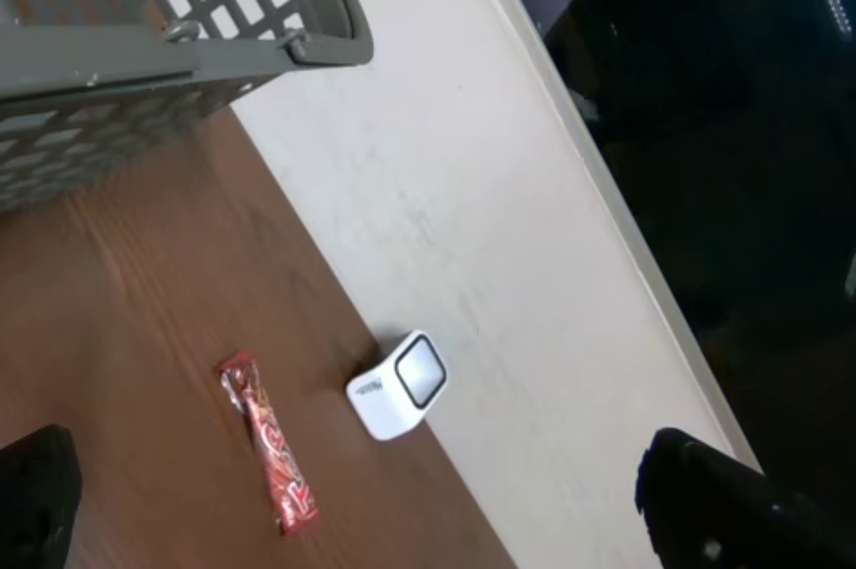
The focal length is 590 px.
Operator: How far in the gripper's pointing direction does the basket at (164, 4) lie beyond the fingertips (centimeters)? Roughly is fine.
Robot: 40 centimeters
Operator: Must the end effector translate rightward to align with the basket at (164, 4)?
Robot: No
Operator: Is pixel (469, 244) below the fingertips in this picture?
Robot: No
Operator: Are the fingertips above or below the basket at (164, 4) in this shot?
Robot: Below
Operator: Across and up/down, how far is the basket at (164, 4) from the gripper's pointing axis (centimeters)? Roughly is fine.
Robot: Left: 14 centimeters / up: 5 centimeters
